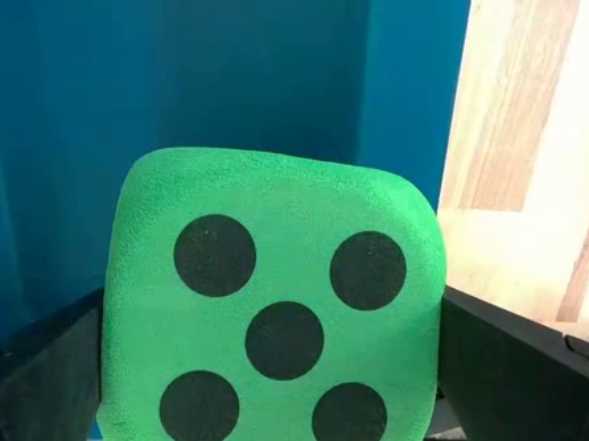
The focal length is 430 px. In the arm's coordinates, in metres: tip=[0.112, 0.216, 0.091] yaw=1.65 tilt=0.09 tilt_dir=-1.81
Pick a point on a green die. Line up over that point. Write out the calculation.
Green die: at (275, 271)
Where the gripper would land: (278, 308)
Gap right in the image ~ -0.001 m
Gap up in the image ~ 0.017 m
Image right, in the arm's axes = (cos(yaw), sin(yaw)) = (cos(1.65), sin(1.65)) = (-0.079, 0.997)
Image up, in the arm's axes = (-sin(yaw), cos(yaw)) = (-0.997, -0.079)
Move = gap right * image right + gap up * image up = -0.001 * (-0.079, 0.997) + 0.017 * (-0.997, -0.079) = (-0.017, -0.002) m
New position = tip + move = (0.112, 0.216) + (-0.017, -0.002) = (0.095, 0.214) m
Length of the move = sqrt((-0.017)**2 + (-0.002)**2) = 0.017 m
Lined up to begin with (within 0.02 m)? 0.017 < 0.02, so yes
